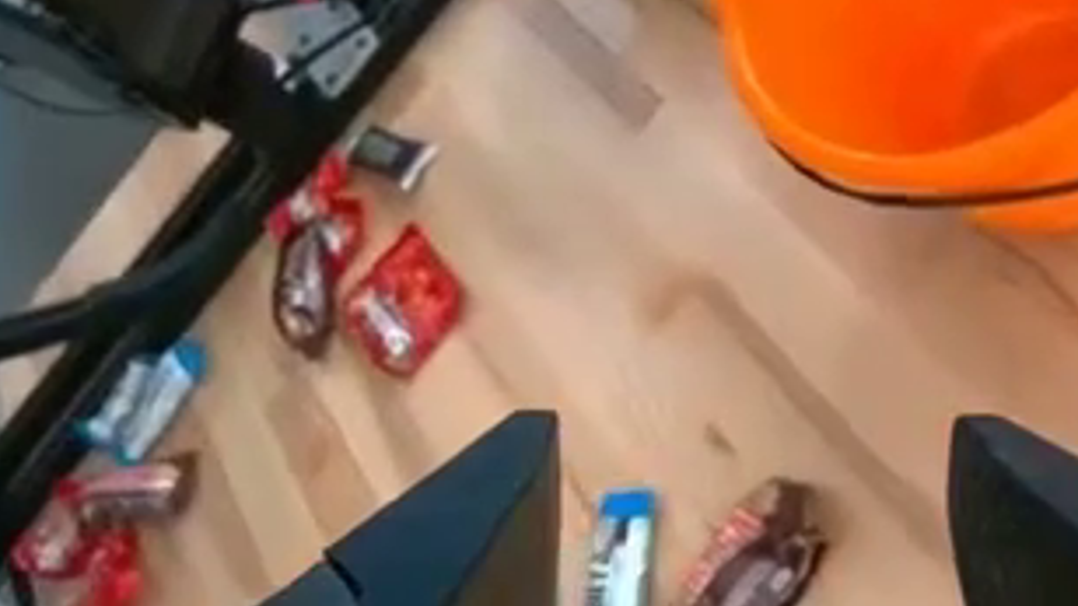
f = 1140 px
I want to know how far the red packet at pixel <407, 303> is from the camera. 65.3 cm
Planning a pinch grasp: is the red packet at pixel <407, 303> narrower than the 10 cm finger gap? Yes
